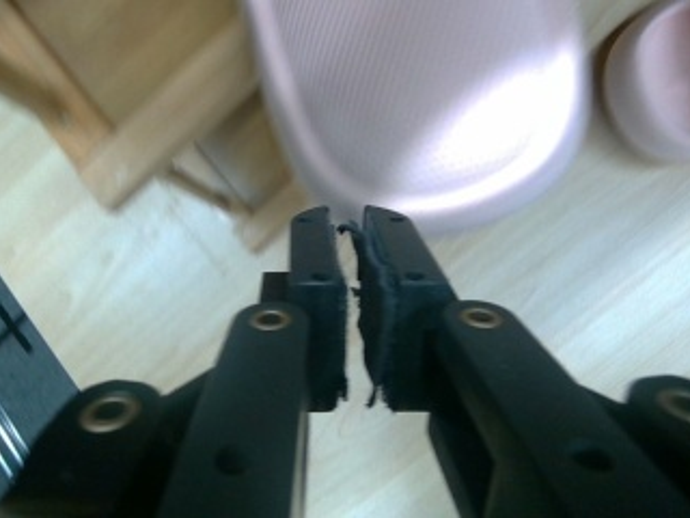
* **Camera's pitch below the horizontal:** 84 degrees
